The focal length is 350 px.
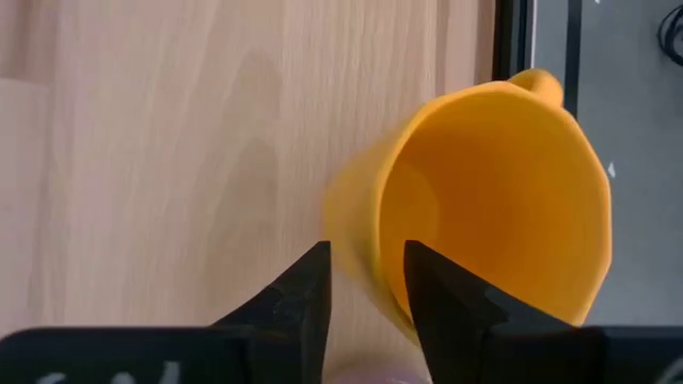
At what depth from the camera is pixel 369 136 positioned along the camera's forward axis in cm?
20.1

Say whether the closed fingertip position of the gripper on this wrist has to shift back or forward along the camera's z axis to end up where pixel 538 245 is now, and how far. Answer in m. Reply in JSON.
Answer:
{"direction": "forward", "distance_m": 0.025}

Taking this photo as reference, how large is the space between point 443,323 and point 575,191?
82 mm

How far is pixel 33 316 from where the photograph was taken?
0.192 meters

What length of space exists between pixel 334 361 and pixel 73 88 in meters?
0.191

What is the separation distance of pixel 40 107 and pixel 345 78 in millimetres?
174

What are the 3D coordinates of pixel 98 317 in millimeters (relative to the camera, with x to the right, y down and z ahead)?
(-114, 58, 163)

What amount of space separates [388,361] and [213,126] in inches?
6.46

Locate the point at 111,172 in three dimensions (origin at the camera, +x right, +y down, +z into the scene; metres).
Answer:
(-0.109, -0.011, 0.166)

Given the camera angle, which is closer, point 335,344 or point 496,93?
point 496,93

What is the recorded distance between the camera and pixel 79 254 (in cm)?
16.2

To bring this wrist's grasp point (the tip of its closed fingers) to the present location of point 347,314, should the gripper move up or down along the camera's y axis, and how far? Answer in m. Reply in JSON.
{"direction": "down", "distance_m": 0.049}

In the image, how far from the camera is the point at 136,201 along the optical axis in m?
0.169

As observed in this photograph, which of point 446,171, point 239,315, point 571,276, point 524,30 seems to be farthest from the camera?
point 524,30

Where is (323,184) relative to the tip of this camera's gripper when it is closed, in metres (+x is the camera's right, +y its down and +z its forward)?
(-0.019, -0.024, 0.085)

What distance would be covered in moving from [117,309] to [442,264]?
0.518ft

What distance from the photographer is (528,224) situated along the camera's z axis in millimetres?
138

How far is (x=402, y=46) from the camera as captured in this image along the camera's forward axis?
0.684ft

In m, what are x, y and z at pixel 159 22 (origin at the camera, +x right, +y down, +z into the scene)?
(-0.090, -0.086, 0.173)

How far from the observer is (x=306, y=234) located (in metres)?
0.191

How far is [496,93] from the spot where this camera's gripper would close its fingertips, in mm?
64

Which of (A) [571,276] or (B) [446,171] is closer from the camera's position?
(A) [571,276]

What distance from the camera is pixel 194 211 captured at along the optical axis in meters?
0.176

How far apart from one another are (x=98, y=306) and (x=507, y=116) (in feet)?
0.643

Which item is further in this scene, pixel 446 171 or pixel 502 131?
pixel 446 171

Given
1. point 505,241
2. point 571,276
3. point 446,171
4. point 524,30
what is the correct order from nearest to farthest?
point 571,276 → point 505,241 → point 446,171 → point 524,30

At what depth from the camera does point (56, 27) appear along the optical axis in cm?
19.9
